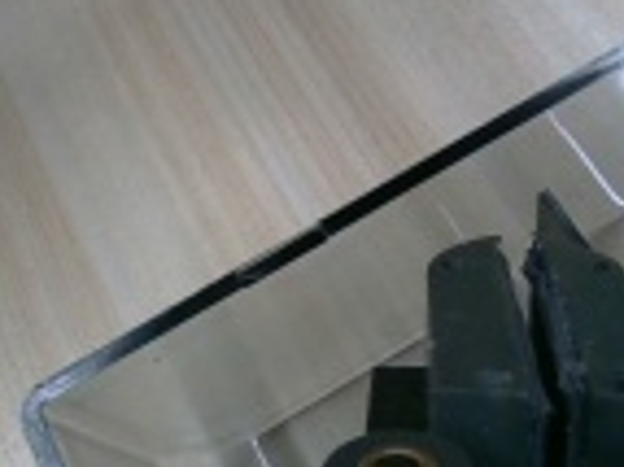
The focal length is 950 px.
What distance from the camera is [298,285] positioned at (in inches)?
4.08

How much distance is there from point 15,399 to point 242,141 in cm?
5.3

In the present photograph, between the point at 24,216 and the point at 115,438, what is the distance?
60 millimetres

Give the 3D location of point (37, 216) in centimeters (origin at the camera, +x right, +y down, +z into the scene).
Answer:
(-4.4, -0.3, 16.3)

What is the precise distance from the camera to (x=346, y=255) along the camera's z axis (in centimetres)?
10.3

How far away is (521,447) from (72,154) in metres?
0.114

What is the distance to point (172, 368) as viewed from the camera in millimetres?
106

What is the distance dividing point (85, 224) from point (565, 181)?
0.081m

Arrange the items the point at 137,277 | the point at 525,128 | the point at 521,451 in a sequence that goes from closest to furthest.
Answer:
the point at 521,451
the point at 525,128
the point at 137,277

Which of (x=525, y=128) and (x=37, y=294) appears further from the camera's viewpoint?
(x=37, y=294)

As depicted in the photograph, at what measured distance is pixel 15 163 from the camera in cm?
16.8

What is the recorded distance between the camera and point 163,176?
0.160 metres

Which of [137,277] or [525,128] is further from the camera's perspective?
[137,277]

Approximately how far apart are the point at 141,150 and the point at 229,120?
15mm

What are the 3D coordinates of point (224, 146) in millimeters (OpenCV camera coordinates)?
(-14, -14, 160)

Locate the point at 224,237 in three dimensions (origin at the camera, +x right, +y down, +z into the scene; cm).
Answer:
(-1.3, 0.1, 15.3)

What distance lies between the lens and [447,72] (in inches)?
6.11

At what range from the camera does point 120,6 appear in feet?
0.578

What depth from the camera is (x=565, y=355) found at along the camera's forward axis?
0.245ft

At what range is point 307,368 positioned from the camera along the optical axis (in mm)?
129

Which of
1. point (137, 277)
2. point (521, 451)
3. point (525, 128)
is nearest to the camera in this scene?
point (521, 451)
